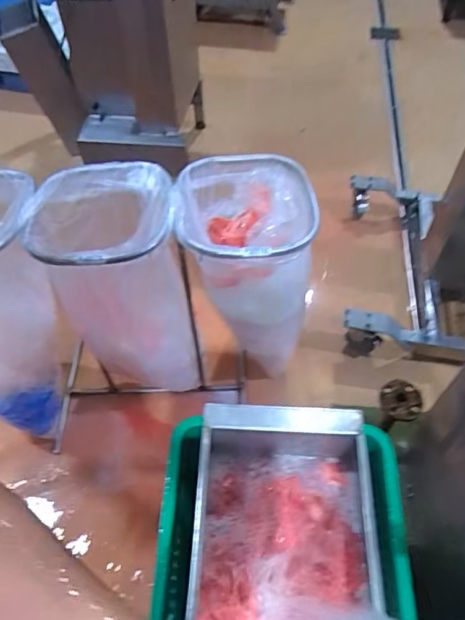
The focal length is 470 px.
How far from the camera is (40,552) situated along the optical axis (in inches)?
13.14

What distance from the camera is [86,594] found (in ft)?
1.055

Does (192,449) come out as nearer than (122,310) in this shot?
Yes

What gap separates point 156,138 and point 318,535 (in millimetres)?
2431

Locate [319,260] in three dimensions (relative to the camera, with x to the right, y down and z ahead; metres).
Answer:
(0.441, -0.253, 2.387)

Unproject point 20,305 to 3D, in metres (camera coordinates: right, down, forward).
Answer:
(-0.563, -0.012, 1.251)

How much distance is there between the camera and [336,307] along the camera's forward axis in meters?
2.154

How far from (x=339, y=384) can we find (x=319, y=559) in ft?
3.384

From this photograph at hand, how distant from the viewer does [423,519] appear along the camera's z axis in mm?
1148

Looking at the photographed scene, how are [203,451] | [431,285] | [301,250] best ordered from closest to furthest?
[203,451], [301,250], [431,285]

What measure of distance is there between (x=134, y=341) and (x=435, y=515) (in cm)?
87.7

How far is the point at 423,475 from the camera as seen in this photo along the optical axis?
1.206 m

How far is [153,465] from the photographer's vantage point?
1545 millimetres

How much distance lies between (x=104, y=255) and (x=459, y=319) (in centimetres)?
148.4

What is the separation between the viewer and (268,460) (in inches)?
33.24

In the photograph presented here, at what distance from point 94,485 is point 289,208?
106.2 centimetres

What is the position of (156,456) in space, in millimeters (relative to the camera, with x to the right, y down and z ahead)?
(-250, 484, 1551)

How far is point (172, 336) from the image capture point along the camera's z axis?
135.6 centimetres

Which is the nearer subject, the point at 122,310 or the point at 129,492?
the point at 122,310

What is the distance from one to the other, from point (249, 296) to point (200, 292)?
0.875 meters

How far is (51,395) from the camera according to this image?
1.440 meters

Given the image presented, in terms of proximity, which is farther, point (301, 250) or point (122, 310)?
point (122, 310)

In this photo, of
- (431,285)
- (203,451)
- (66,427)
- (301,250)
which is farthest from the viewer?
(431,285)
